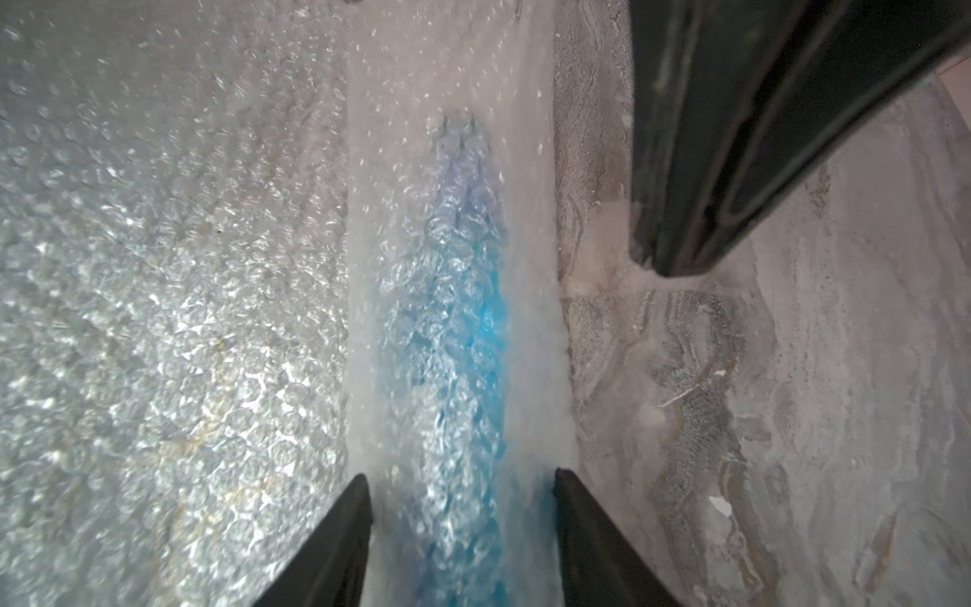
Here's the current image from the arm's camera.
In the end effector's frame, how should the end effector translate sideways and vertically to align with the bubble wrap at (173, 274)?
Left: 127 mm; up: 31 mm.
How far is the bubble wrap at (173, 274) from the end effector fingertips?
Roughly 149 mm.
